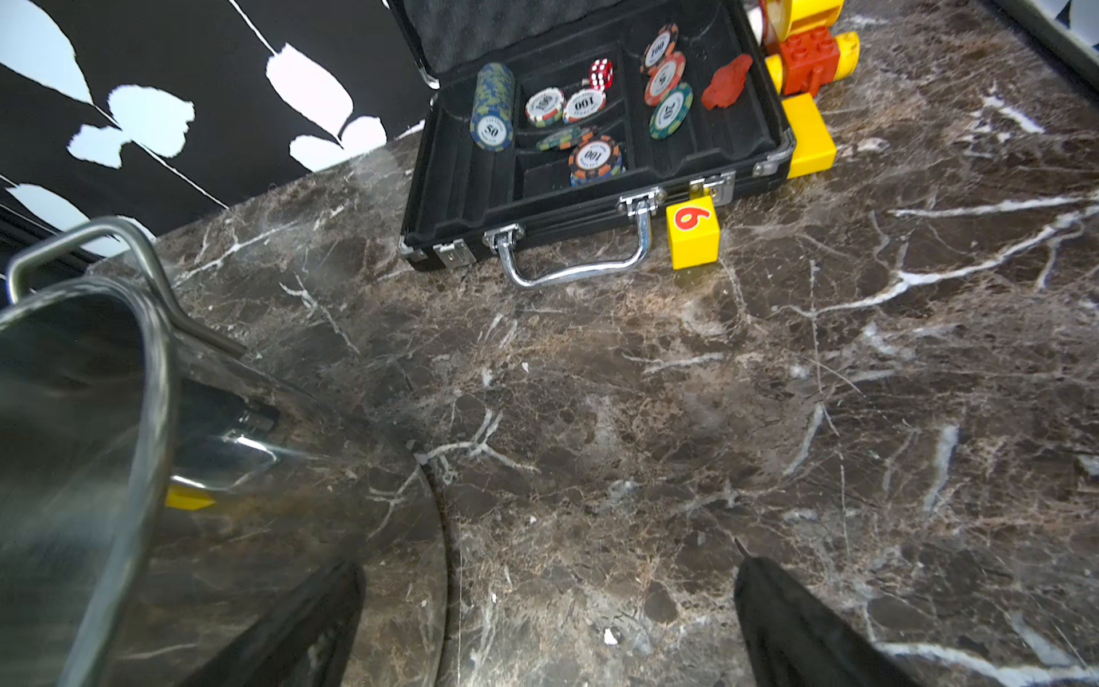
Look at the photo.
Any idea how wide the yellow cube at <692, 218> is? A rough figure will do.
3 cm

